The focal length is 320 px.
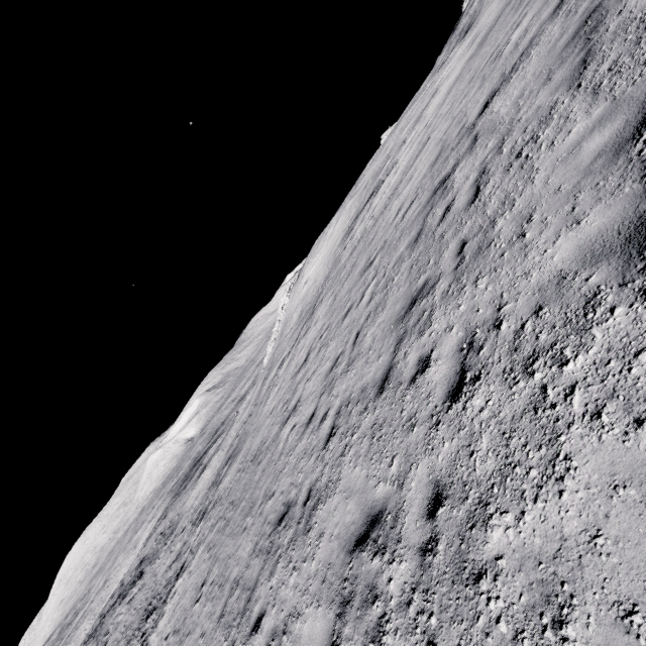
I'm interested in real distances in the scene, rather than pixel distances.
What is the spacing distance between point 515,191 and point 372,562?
557 centimetres

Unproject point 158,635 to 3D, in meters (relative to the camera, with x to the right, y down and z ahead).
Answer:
(-7.95, 15.13, 15.65)

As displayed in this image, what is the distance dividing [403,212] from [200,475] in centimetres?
4104

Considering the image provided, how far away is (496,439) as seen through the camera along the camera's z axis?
312 centimetres

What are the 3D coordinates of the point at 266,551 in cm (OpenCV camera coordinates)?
(-132, 537, 758)

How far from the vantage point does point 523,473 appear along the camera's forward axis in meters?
2.70

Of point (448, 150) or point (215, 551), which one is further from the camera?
point (215, 551)

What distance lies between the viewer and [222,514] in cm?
1568

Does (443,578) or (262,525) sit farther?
(262,525)

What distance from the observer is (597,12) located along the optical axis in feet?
17.6

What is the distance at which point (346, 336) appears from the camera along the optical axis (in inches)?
400

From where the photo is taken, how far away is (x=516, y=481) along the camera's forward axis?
8.95 feet

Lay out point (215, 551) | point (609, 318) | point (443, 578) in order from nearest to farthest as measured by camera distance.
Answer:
point (609, 318) < point (443, 578) < point (215, 551)

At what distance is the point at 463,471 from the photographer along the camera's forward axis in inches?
130

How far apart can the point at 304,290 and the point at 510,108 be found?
72.7 feet

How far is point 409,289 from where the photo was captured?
7.14 metres

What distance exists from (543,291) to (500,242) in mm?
1479

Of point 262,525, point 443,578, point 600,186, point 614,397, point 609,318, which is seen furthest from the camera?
point 262,525

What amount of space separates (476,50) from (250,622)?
72.1 ft

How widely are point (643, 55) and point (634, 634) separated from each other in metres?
5.62

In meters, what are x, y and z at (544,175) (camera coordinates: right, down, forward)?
(3.05, -2.04, 4.45)

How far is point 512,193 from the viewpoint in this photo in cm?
502
